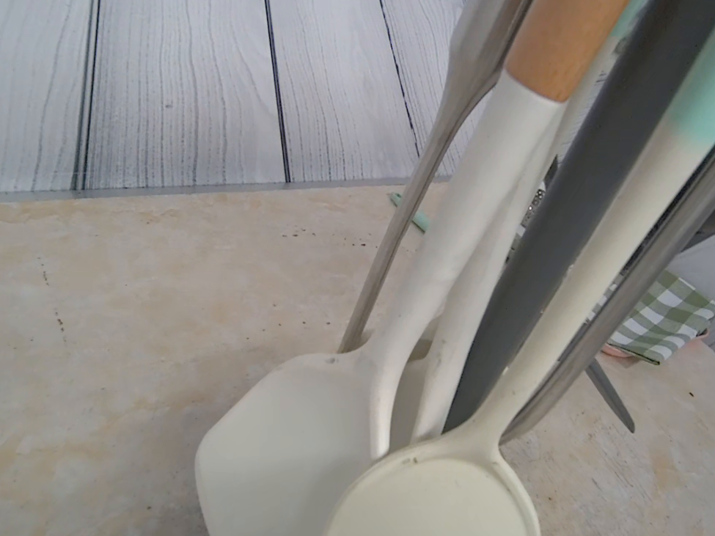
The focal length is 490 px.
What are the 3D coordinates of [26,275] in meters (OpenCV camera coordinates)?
(-0.261, 0.007, 0.394)

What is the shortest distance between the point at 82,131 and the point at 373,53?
0.328 metres

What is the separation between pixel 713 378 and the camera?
0.579m

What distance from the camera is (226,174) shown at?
0.571 meters

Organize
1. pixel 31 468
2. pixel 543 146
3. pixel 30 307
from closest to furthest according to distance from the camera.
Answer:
pixel 543 146 < pixel 31 468 < pixel 30 307

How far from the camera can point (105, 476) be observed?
0.301 meters

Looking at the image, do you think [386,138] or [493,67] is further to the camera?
[386,138]

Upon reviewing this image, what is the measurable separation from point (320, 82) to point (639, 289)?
0.500 m

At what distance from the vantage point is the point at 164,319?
40.2cm

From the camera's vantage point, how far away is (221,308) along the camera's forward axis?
0.429m

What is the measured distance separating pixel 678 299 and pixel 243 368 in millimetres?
571

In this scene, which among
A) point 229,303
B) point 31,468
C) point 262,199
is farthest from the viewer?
point 262,199

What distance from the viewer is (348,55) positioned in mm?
582

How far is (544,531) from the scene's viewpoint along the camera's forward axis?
0.361 meters

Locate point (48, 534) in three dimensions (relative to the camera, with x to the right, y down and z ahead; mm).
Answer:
(-172, 139, 270)

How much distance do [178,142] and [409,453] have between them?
447mm

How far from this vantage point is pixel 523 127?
0.109 metres

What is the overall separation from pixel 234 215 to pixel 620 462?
43.7 centimetres

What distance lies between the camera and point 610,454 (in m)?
0.438

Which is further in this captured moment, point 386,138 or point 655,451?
point 386,138

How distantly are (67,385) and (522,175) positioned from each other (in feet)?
1.104

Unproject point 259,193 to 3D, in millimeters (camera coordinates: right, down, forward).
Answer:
(-111, -77, 567)

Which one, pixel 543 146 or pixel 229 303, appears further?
pixel 229 303
